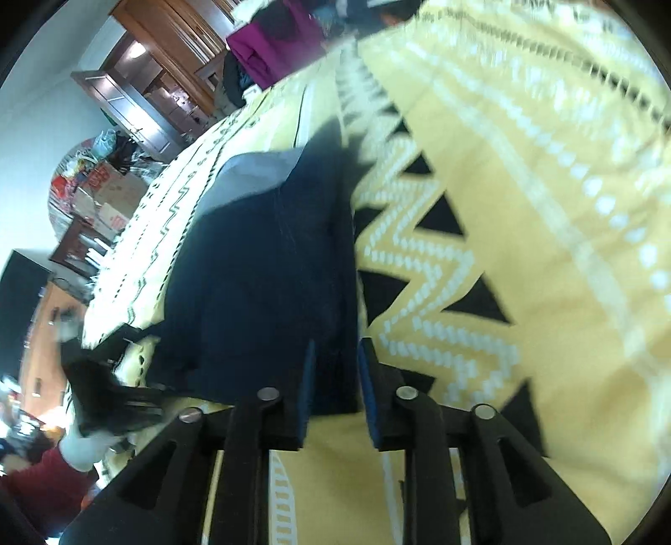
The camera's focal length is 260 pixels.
1. For this image, determine the depth of the spot at (381,381).
3.4 in
2. So how far away from us is the spot at (135,193) in this picture?
56.1 in
3. At what distance from the camera does the spot at (322,206) appear?
8.4 in
4. Is the spot at (140,260) more distant from the camera than 9 in? True or false?
true
5. I need to know if the spot at (392,303) is closer than 9 in to the camera. True or false?
true
6. How much distance separates the camera from the spot at (302,304)?
6.8 in
7. Let me know the depth of the spot at (302,243).
7.7 in
